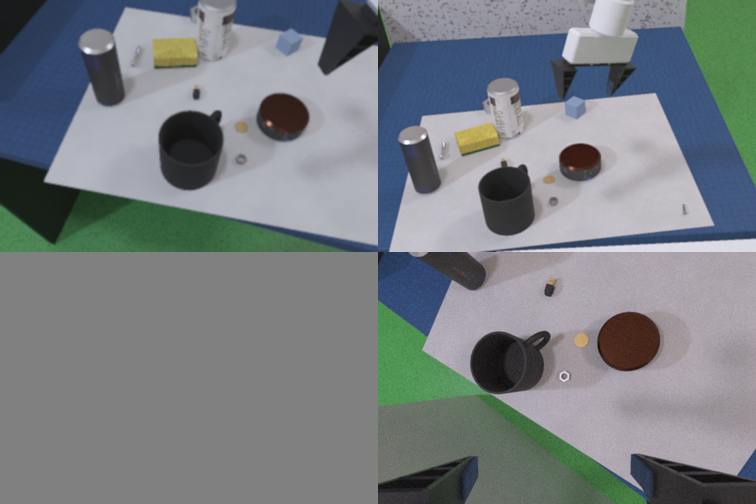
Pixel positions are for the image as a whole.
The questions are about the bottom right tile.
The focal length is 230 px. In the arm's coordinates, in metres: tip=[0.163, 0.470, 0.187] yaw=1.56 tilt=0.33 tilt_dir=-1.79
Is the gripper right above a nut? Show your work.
Nut: pixel (561, 375)
Where the gripper would land: (592, 409)
Error right in the image ≈ -0.051 m
Error up in the image ≈ 0.056 m
Image right, in the arm's axes = (cos(yaw), sin(yaw)) = (cos(1.56), sin(1.56)) = (0.011, 1.000)
Image up, in the arm's axes = (-sin(yaw), cos(yaw)) = (-1.000, 0.011)
Move = error right × image right + error up × image up = -0.051 × (0.011, 1.000) + 0.056 × (-1.000, 0.011) = (-0.057, -0.050) m
New position = tip + move = (0.163, 0.470) + (-0.057, -0.050) = (0.106, 0.420) m
Distance to move = √((-0.057)² + (-0.050)²) = 0.076 m
Lined up (within 0.02 m)? 0.076 ≥ 0.02, so no
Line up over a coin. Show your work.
Coin: pixel (581, 340)
Where the gripper would land: (592, 409)
Error right in the image ≈ -0.018 m
Error up in the image ≈ 0.114 m
Image right, in the arm's axes = (cos(yaw), sin(yaw)) = (cos(1.56), sin(1.56)) = (0.011, 1.000)
Image up, in the arm's axes = (-sin(yaw), cos(yaw)) = (-1.000, 0.011)
Move = error right × image right + error up × image up = -0.018 × (0.011, 1.000) + 0.114 × (-1.000, 0.011) = (-0.114, -0.017) m
New position = tip + move = (0.163, 0.470) + (-0.114, -0.017) = (0.049, 0.453) m
Distance to move = √((-0.114)² + (-0.017)²) = 0.115 m
Already lined up (within 0.02 m)? 0.115 ≥ 0.02, so no
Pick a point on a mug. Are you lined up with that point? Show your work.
Mug: pixel (508, 362)
Where the gripper would land: (592, 409)
Error right in the image ≈ -0.150 m
Error up in the image ≈ 0.080 m
Image right, in the arm's axes = (cos(yaw), sin(yaw)) = (cos(1.56), sin(1.56)) = (0.011, 1.000)
Image up, in the arm's axes = (-sin(yaw), cos(yaw)) = (-1.000, 0.011)
Move = error right × image right + error up × image up = -0.150 × (0.011, 1.000) + 0.080 × (-1.000, 0.011) = (-0.082, -0.149) m
New position = tip + move = (0.163, 0.470) + (-0.082, -0.149) = (0.081, 0.321) m
Distance to move = √((-0.082)² + (-0.149)²) = 0.170 m
Lined up (within 0.02 m)? 0.170 ≥ 0.02, so no
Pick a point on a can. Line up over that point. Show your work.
Can: pixel (628, 341)
Where the gripper would land: (592, 409)
Error right in the image ≈ 0.053 m
Error up in the image ≈ 0.103 m
Image right, in the arm's axes = (cos(yaw), sin(yaw)) = (cos(1.56), sin(1.56)) = (0.011, 1.000)
Image up, in the arm's axes = (-sin(yaw), cos(yaw)) = (-1.000, 0.011)
Move = error right × image right + error up × image up = 0.053 × (0.011, 1.000) + 0.103 × (-1.000, 0.011) = (-0.102, 0.054) m
New position = tip + move = (0.163, 0.470) + (-0.102, 0.054) = (0.061, 0.524) m
Distance to move = √((-0.102)² + 0.054²) = 0.115 m
Already lined up (within 0.02 m)? 0.115 ≥ 0.02, so no
